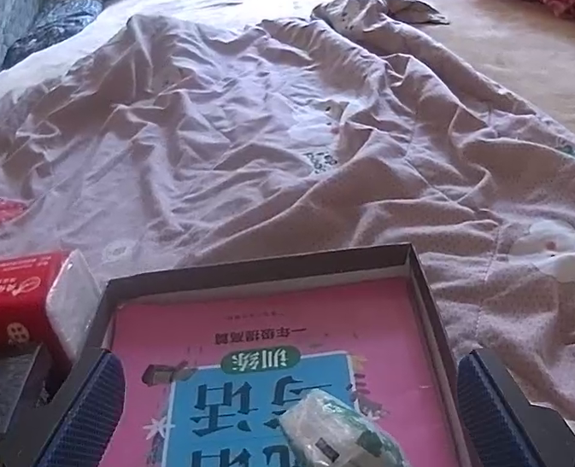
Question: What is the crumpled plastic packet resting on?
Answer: The crumpled plastic packet is resting on the pink and blue printed cover.

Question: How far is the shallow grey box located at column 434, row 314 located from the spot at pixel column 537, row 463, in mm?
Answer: It comes to 242 mm.

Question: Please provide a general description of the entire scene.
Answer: A shallow, dark-rimmed box rests in front of a wrinkled, pale pinkish blanket. Inside the box is a pink printed cover with a blue panel and Chinese characters that appear upside down, with a crumpled plastic packet lying on it. A red and white package is visible at the left, and dark gripper fingers appear at the lower edges.

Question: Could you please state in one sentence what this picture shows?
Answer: The picture shows a gripper's view of a shallow box holding a pink and blue printed cover and a plastic packet, with a rumpled pale blanket behind it.

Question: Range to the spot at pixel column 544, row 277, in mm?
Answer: About 325 mm from the camera.

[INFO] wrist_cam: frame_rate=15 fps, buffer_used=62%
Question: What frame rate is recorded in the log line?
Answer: 15 fps

